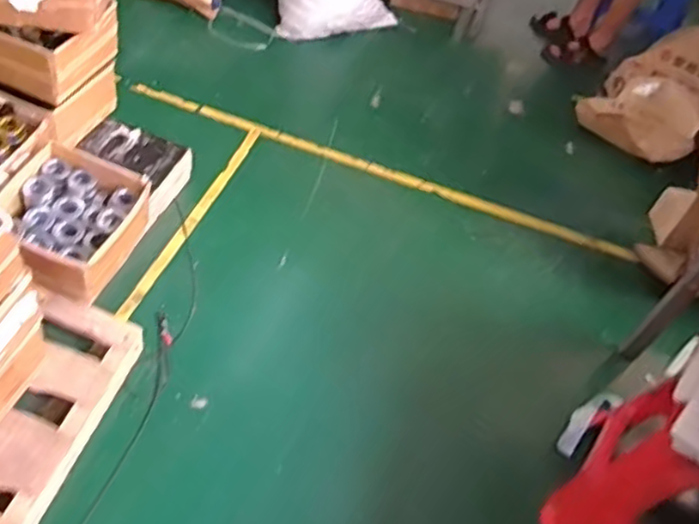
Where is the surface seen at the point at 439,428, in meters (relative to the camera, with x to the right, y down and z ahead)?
(0.195, 0.385, 1.692)

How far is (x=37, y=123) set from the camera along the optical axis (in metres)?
1.67

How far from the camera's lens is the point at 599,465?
156.7 centimetres

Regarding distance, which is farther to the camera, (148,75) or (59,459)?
(148,75)

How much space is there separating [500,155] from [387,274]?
0.68 metres

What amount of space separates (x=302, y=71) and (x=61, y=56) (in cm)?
109.7

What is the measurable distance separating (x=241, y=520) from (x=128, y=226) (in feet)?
2.37

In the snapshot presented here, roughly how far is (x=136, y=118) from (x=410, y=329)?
1.15m

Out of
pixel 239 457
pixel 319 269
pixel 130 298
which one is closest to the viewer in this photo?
pixel 239 457

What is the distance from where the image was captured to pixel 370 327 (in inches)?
74.21

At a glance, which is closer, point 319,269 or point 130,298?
point 130,298

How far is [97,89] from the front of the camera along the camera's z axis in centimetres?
184.7

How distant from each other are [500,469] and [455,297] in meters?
0.52

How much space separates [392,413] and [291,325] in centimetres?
34.6

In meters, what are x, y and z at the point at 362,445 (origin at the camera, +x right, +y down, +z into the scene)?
(0.018, 0.423, 1.649)

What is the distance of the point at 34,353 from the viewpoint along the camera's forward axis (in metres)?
1.39

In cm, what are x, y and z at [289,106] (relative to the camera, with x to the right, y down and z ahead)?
(-22.4, -57.2, 241.1)

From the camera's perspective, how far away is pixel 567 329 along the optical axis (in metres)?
1.99

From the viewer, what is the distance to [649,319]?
73.02 inches

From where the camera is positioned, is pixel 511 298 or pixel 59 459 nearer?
pixel 59 459

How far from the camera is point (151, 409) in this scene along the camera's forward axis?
1.58m

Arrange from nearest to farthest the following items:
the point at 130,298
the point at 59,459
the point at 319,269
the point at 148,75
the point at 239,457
the point at 59,459 < the point at 239,457 < the point at 130,298 < the point at 319,269 < the point at 148,75

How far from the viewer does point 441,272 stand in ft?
6.78
